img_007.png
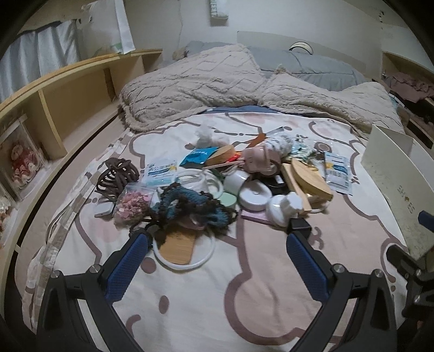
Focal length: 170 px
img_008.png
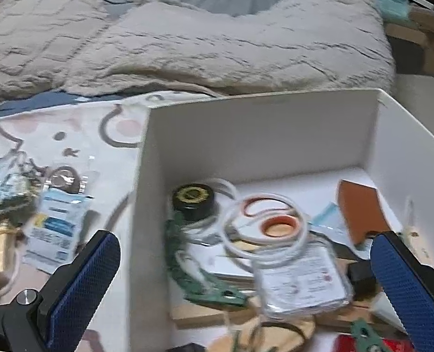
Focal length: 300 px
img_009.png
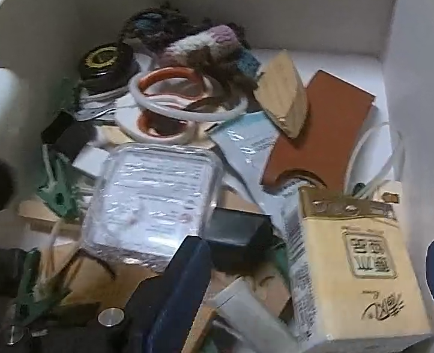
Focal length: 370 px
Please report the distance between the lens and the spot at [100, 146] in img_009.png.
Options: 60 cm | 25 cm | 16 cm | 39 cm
25 cm
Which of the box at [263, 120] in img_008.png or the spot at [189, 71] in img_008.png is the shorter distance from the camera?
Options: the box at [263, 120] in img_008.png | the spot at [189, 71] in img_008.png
the box at [263, 120] in img_008.png
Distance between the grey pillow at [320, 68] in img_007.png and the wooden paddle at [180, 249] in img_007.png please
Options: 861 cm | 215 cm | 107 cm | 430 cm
107 cm
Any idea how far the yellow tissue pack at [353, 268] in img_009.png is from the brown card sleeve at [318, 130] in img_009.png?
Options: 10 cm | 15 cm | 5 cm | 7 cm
10 cm
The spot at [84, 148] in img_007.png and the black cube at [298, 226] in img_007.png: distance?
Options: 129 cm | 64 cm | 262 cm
64 cm
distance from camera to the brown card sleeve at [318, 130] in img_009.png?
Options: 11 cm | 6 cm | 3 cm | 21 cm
21 cm
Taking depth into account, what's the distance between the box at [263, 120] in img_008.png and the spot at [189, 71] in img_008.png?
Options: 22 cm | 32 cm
22 cm
